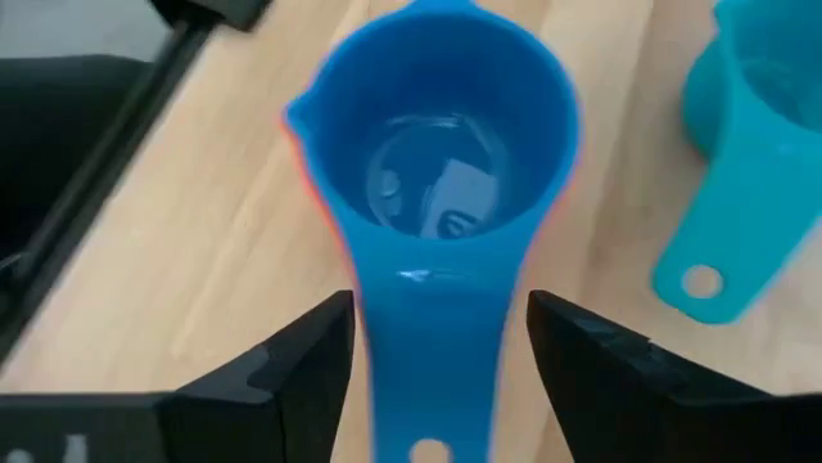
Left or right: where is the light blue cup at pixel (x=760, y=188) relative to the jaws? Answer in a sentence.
Aligning the TCP with the light blue cup at pixel (x=760, y=188) requires a shift to the right.
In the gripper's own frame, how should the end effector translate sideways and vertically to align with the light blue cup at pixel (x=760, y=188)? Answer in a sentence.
The alignment correction needed for the light blue cup at pixel (x=760, y=188) in gripper coordinates is 0.099 m to the right and 0.024 m up.
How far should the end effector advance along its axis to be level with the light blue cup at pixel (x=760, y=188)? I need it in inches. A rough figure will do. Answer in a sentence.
Ignoring sideways offset, the light blue cup at pixel (x=760, y=188) is ahead of the fingertips along the tool axis by 1 inch.
